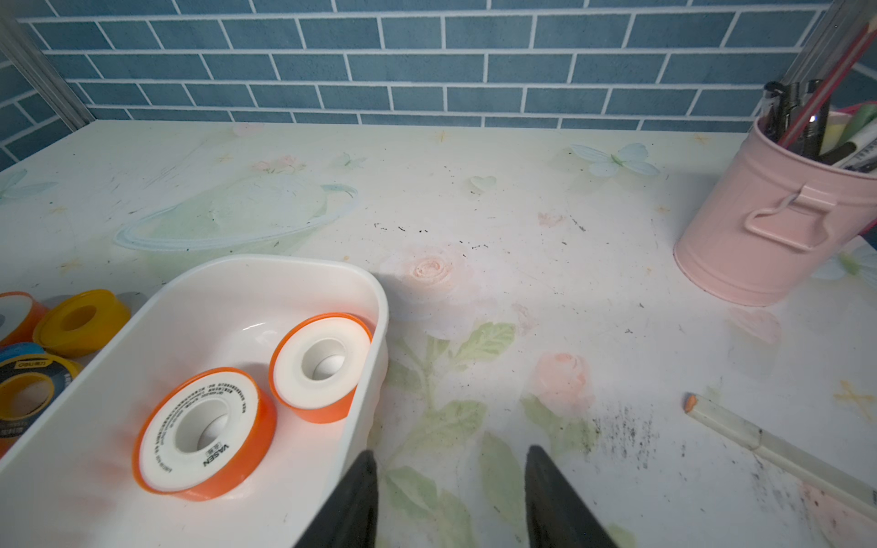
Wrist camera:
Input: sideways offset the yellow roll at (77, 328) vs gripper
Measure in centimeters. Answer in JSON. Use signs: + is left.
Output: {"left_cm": 32.7}
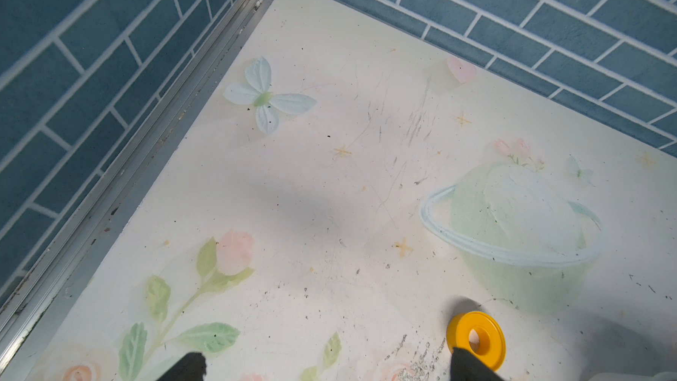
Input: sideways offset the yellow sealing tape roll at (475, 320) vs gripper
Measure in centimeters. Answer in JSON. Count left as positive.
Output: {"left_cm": -16.3}
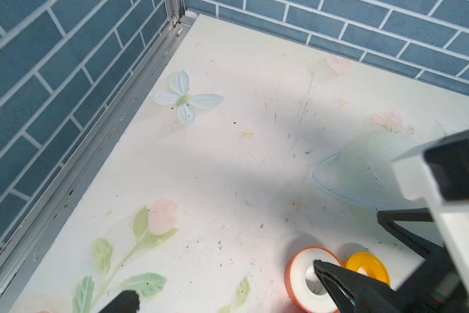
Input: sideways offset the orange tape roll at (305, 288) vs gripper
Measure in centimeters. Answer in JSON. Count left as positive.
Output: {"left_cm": -7.1}
